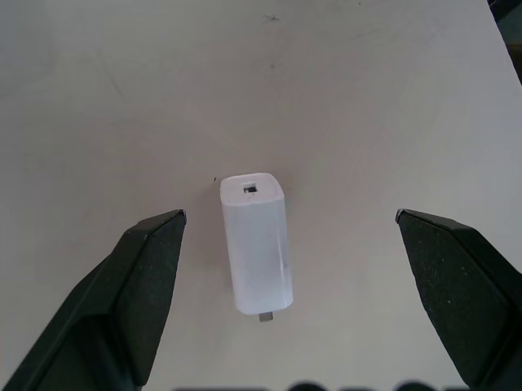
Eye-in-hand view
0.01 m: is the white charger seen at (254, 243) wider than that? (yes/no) yes
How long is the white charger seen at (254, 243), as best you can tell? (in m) approximately 0.055 m
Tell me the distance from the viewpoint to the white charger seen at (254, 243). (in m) approximately 0.115 m
